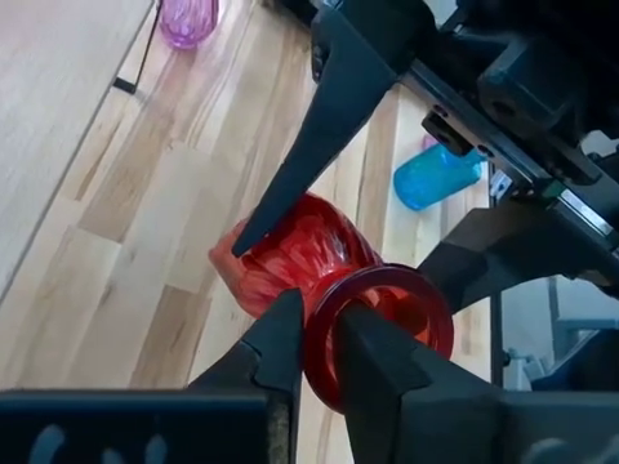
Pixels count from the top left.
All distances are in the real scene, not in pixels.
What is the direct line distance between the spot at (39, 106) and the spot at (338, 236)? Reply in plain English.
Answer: The spot at (39, 106) and the spot at (338, 236) are 174 mm apart.
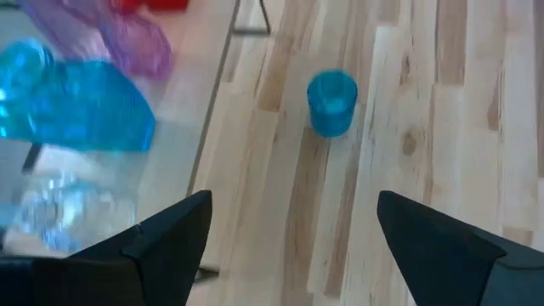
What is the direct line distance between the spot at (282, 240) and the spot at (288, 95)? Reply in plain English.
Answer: The spot at (282, 240) and the spot at (288, 95) are 224 mm apart.
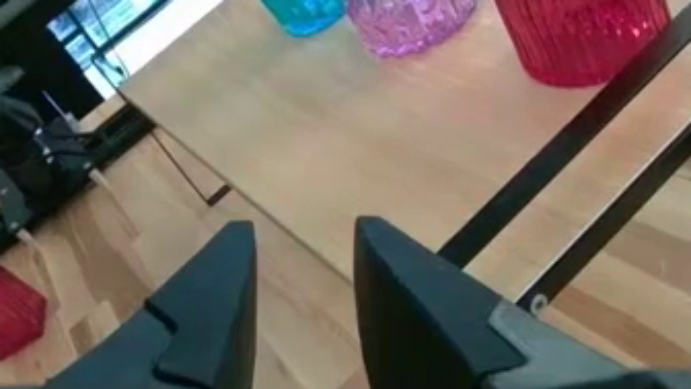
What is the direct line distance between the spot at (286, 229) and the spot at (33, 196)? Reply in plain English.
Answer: The spot at (286, 229) and the spot at (33, 196) are 547 mm apart.
